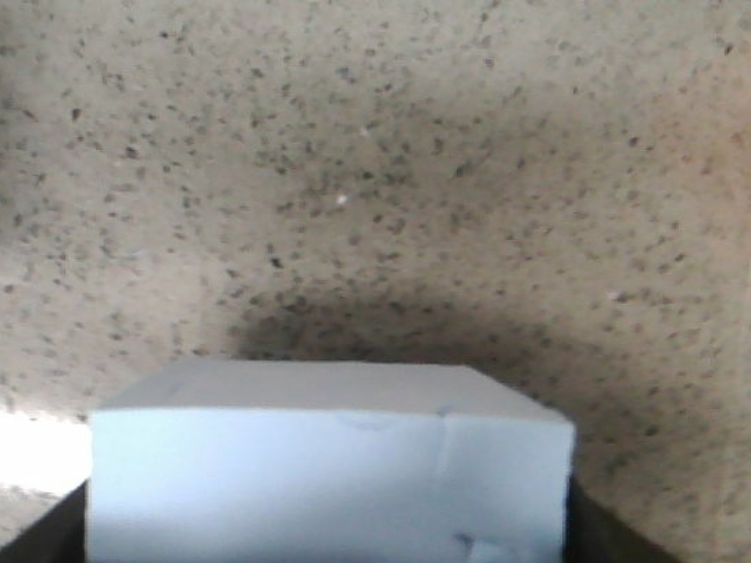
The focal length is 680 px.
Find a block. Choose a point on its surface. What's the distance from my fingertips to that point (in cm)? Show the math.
Where the fingertips would meet: pixel (319, 504), depth ≈ 11.7 cm
Block: pixel (296, 513), depth ≈ 8.6 cm
Ahead = object depth − fingertip depth = 8.6 − 11.7 = -3.1 cm
Right of the fingertips ≈ -0.4 cm
Down from the fingertips ≈ -0.7 cm
Distance = √(ahead² + right² + down²) = √((-3.1)² + (-0.4)² + (-0.7)²) = 3.2 cm
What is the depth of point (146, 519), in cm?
8.6
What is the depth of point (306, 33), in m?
0.172
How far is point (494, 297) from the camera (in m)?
0.172
